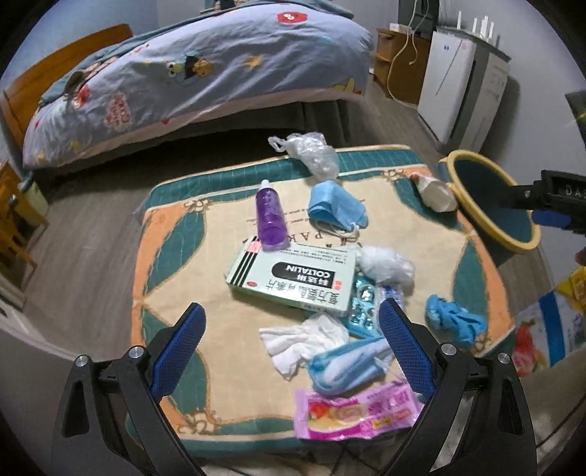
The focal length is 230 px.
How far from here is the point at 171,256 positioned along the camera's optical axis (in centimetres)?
27.2

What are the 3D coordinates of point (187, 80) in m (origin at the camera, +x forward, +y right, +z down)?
(0.461, -0.299, -0.457)

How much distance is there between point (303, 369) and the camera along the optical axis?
0.641ft

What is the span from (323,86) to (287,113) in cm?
15.2

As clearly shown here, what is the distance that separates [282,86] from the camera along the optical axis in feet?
1.44

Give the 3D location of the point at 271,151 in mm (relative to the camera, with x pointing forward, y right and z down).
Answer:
(774, -79, -329)

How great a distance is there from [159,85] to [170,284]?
62.1cm

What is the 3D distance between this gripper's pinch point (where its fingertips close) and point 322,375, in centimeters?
7.8

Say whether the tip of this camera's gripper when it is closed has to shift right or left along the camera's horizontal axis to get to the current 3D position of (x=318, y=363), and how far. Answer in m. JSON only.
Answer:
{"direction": "right", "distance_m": 0.021}

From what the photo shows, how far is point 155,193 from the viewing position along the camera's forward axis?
0.34m

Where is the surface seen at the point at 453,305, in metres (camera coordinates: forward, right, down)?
(0.200, 0.181, 0.072)

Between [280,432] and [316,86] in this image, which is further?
[316,86]

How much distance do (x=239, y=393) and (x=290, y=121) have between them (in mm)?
623

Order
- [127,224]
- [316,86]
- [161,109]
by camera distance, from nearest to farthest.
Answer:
[316,86], [161,109], [127,224]

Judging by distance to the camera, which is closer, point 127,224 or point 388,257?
point 388,257

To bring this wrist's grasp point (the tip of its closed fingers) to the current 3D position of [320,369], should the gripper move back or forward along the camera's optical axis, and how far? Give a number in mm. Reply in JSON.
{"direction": "forward", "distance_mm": 31}

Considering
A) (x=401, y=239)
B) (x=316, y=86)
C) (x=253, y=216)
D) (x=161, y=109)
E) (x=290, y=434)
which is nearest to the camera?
(x=290, y=434)

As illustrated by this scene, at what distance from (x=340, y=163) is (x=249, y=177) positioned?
157mm

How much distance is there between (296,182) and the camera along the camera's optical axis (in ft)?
1.13

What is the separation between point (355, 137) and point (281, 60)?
525 millimetres

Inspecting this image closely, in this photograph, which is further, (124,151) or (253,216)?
(124,151)

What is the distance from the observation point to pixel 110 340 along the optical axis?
404mm

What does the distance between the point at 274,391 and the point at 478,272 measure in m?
0.30

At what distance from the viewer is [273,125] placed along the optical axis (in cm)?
58.8

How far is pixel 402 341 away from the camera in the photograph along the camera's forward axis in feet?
0.27

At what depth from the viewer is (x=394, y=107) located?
1081 mm

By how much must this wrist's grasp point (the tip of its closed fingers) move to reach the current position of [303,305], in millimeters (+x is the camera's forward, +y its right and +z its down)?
(83, 10, 27)
